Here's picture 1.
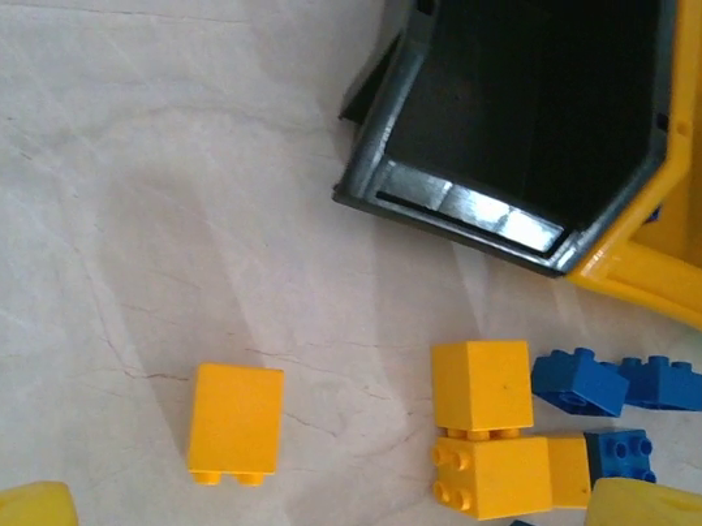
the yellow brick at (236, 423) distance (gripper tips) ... 0.097 m
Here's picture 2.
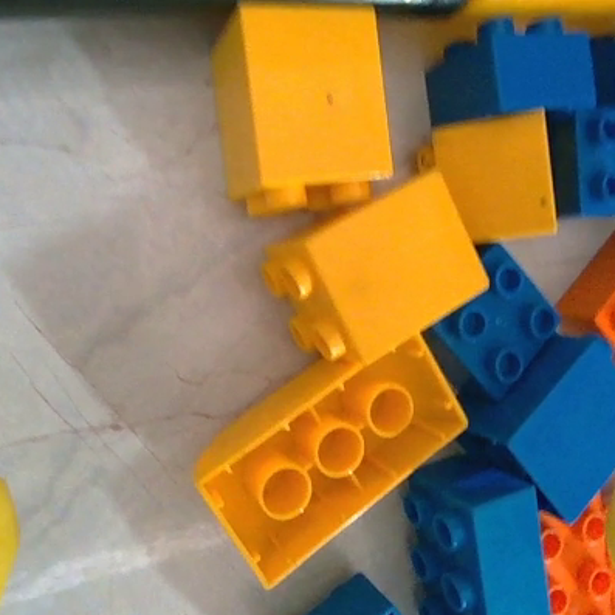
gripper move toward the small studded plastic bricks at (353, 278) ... right 0.010 m; up 0.013 m; forward 0.054 m
